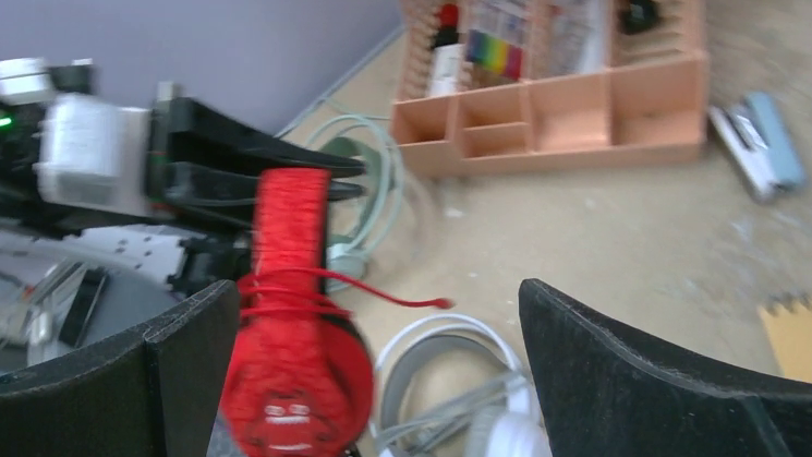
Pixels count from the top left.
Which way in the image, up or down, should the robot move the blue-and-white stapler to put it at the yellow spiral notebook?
down
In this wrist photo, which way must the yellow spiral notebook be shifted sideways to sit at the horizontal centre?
left
